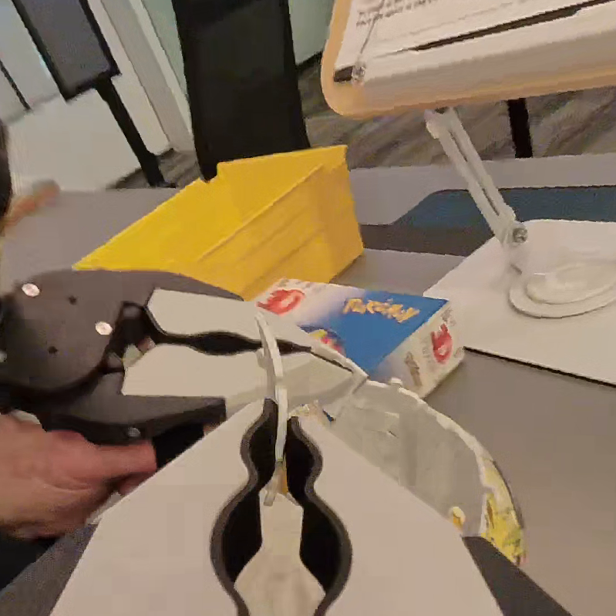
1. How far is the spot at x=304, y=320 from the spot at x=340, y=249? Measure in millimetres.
180 millimetres.
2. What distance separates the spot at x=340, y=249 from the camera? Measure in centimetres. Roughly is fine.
66 centimetres.
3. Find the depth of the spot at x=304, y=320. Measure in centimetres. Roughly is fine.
49 centimetres.
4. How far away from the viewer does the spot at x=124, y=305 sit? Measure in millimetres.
276 millimetres.
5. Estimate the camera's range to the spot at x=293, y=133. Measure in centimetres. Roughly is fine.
141 centimetres.
